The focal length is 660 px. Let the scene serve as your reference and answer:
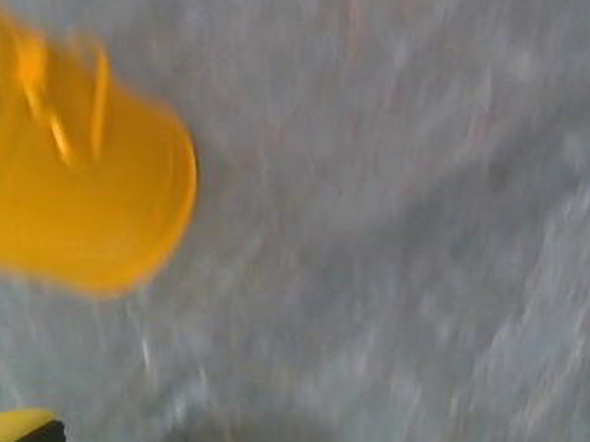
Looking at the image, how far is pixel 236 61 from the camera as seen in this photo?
0.304 metres

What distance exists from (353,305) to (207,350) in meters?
0.065

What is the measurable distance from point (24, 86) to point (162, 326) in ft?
0.391

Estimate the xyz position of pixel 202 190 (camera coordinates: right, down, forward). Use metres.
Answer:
(-0.040, -0.014, 0.294)

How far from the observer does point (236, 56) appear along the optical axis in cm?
30.4

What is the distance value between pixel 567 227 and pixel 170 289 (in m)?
0.164

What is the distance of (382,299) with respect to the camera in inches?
9.72

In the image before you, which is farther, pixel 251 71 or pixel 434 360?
pixel 251 71

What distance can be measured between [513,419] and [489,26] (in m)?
0.150

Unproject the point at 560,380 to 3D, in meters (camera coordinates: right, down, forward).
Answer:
(0.089, 0.053, 0.213)

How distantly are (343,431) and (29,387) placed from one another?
0.494ft

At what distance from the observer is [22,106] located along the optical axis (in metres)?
0.207

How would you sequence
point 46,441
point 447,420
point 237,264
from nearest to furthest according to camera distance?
point 46,441 < point 447,420 < point 237,264

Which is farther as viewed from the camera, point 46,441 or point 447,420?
point 447,420

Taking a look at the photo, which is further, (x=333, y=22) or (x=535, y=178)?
(x=333, y=22)

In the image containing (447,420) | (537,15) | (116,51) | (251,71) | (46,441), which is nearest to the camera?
(46,441)

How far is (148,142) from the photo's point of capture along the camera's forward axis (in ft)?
0.880

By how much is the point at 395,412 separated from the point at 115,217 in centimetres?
12.7

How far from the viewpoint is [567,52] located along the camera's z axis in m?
0.238

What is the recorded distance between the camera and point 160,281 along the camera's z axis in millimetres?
292

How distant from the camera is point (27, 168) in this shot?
216 millimetres

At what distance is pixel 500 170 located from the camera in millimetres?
239

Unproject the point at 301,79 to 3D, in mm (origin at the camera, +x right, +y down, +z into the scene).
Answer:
(3, -62, 286)
